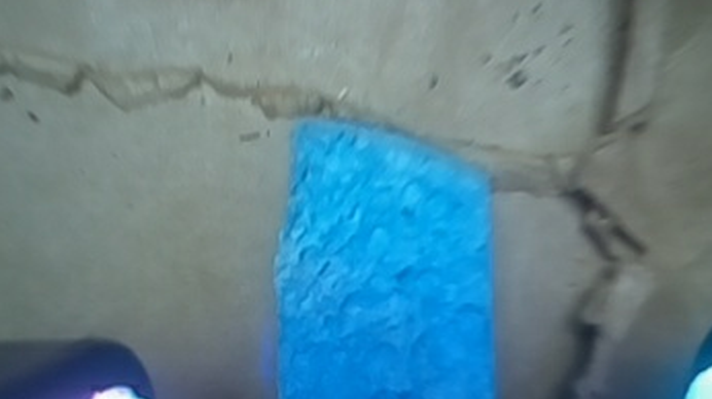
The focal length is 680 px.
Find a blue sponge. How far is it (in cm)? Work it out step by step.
Position in the image: (385, 262)
Edge pixels: (280, 378), (492, 374)
Apparent span = sqrt((492 - 280)^2 + (378 - 374)^2) = 212 px
Actual span ≈ 2.9 cm
Depth = focal length * actual span / apparent span = 680 * 2.9 / 212 = 9.3 cm
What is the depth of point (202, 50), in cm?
9.9
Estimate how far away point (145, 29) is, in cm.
9.9
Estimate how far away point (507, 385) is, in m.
0.096
